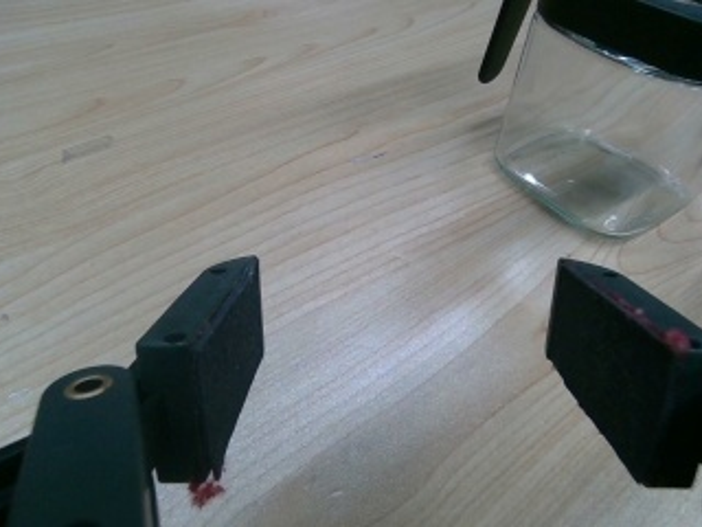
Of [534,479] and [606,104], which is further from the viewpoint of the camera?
[606,104]

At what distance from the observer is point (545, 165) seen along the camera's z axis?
7.32 inches

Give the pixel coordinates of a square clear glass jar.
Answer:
(597, 154)

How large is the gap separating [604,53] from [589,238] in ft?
0.227

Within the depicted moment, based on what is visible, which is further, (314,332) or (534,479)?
(314,332)

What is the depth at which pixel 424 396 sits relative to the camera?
0.454 ft

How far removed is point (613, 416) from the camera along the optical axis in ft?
0.258

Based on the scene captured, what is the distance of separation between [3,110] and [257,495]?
0.745 feet

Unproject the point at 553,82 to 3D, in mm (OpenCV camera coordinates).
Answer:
(73, -65, 170)

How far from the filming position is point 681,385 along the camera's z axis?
64 millimetres

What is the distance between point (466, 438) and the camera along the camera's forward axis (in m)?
0.130

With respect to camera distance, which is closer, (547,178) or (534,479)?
(534,479)

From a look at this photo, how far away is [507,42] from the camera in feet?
0.691

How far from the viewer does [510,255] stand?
0.178 m

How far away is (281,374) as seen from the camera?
5.60 inches

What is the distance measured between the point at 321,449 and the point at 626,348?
0.270 feet

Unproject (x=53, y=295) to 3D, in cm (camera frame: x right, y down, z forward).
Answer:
(-9.9, 1.1, 15.9)

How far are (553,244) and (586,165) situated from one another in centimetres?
3.1
